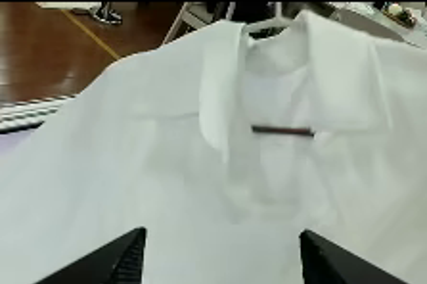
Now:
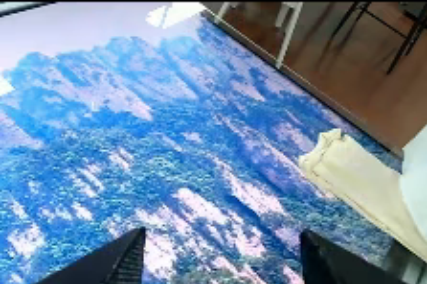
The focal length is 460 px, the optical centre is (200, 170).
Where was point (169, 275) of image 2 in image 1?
out of view
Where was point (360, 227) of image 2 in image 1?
out of view
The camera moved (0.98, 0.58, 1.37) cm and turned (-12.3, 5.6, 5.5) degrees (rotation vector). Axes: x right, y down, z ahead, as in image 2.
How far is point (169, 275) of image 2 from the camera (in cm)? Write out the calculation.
Same point in image 1: out of view, so can't triangulate
Depth ≈ 46.7 cm
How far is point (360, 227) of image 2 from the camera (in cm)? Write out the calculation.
Same point in image 1: out of view, so can't triangulate
Depth ≈ 62.0 cm
